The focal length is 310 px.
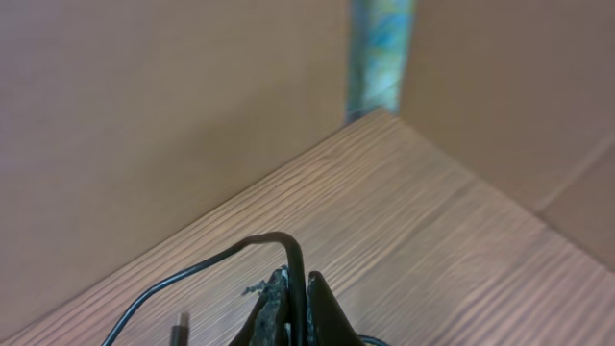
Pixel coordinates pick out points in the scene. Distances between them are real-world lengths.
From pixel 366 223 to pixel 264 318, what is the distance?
0.305 meters

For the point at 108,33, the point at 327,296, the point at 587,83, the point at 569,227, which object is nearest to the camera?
the point at 327,296

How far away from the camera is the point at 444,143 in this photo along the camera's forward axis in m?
0.398

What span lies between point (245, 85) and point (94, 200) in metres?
0.174

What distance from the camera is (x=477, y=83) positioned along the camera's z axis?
0.317m

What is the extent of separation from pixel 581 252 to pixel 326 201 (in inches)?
10.50

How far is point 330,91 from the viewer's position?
387mm

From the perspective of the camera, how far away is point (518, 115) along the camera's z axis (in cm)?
29.9

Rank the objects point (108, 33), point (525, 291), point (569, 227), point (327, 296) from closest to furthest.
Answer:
point (327, 296) < point (108, 33) < point (525, 291) < point (569, 227)

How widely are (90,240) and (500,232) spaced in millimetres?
423

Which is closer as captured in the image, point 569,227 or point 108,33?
point 108,33

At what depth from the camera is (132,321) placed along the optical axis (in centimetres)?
31.7

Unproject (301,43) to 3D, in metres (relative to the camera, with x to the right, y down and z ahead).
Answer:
(-0.003, -0.129, 0.314)

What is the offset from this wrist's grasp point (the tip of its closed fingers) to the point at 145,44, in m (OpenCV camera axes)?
(-0.117, -0.128, 0.133)

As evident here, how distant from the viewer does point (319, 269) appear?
330mm

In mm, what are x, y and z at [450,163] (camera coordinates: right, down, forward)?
(183, -9, 392)

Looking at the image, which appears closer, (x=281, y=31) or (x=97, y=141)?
(x=97, y=141)

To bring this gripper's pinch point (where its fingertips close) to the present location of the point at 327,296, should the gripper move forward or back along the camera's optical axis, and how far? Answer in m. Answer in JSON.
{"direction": "back", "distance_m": 0.022}

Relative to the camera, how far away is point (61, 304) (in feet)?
1.092

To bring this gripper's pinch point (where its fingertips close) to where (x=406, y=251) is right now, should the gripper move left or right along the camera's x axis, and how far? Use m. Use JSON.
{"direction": "right", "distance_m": 0.109}

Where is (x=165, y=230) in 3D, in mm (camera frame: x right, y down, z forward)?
(-161, 68, 360)

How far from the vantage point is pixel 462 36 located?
11.92 inches

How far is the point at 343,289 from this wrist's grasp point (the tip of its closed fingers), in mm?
240

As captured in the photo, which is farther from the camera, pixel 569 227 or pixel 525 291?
pixel 569 227

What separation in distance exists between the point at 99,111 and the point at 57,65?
0.042 meters

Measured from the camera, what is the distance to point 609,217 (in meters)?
0.280

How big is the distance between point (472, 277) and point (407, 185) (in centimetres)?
12.1
